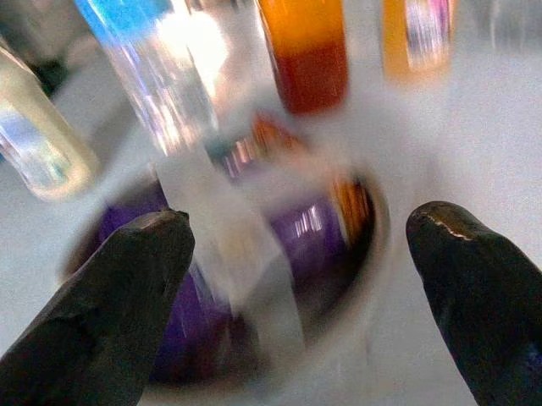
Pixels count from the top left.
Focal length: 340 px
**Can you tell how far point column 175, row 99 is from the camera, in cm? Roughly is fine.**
Seen from the camera, point column 175, row 99 lies at a depth of 25 centimetres.

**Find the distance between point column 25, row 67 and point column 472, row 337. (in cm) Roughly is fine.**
The actual distance between point column 25, row 67 and point column 472, row 337 is close to 29 centimetres.

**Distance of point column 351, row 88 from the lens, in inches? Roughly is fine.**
From where the picture was taken, point column 351, row 88 is about 11 inches away.

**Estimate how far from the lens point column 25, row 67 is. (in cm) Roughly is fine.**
Seen from the camera, point column 25, row 67 lies at a depth of 23 centimetres.

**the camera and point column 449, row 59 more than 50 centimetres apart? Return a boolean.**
false

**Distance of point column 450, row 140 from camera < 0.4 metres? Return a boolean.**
true

